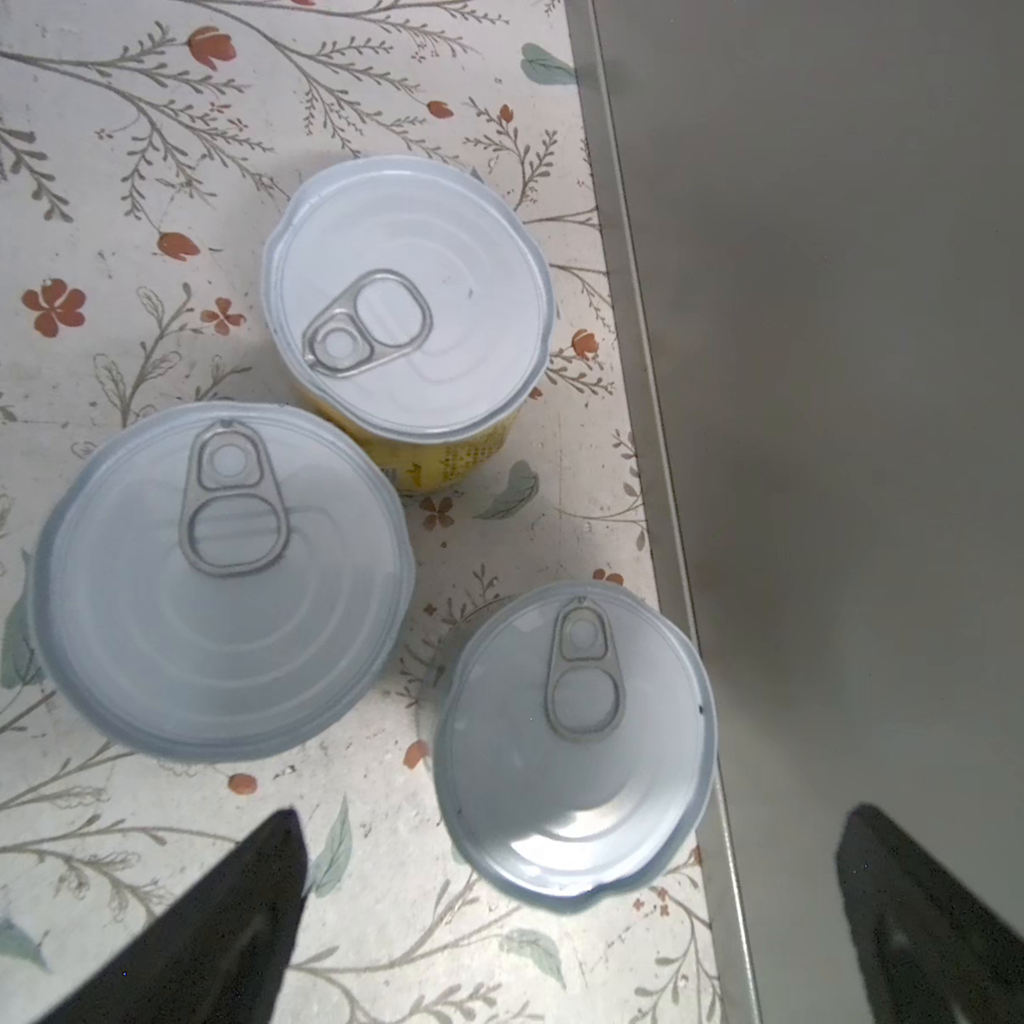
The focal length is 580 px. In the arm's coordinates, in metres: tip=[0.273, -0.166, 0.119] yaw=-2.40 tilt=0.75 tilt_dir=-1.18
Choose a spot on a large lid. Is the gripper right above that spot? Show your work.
Large lid: pixel (224, 582)
Where the gripper would land: (507, 784)
Gap right in the image ≈ -0.066 m
Gap up in the image ≈ 0.044 m
Image right, in the arm's axes = (cos(yaw), sin(yaw)) = (cos(-2.40), sin(-2.40)) = (-0.737, -0.675)
Image up, in the arm's axes = (-sin(yaw), cos(yaw)) = (0.675, -0.737)
Move = gap right × image right + gap up × image up = -0.066 × (-0.737, -0.675) + 0.044 × (0.675, -0.737) = (0.078, 0.012) m
Target = tip + move = (0.273, -0.166) + (0.078, 0.012) = (0.351, -0.154) m
Distance to move = √(0.078² + 0.012²) = 0.079 m
Lined up (within 0.02 m)? 0.079 ≥ 0.02, so no
